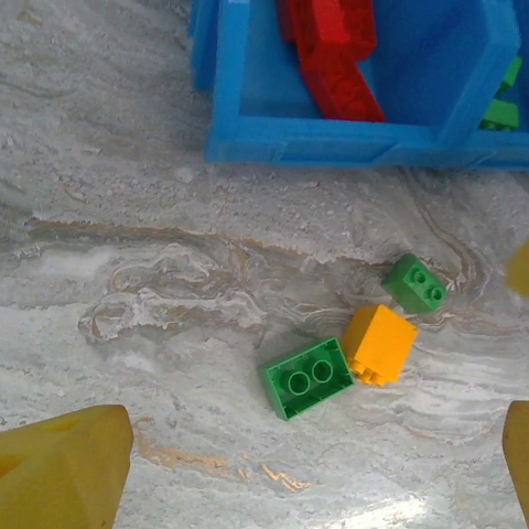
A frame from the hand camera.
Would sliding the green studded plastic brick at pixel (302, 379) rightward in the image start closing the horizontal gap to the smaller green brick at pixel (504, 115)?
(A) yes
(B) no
(A)

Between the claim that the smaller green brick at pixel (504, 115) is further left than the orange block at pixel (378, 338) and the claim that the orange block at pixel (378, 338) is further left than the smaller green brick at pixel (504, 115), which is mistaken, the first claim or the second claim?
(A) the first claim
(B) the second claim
(A)

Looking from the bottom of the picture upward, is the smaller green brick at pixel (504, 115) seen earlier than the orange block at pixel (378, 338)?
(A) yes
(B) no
(B)

